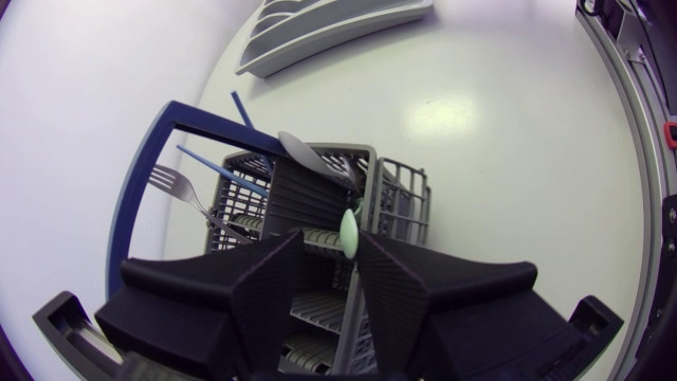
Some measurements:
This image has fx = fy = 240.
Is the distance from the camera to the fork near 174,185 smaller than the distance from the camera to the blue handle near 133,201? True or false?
False.
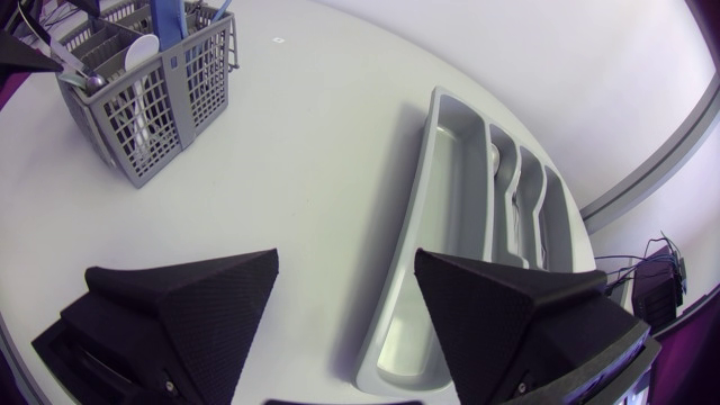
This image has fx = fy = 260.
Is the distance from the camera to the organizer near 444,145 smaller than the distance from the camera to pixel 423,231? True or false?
False.
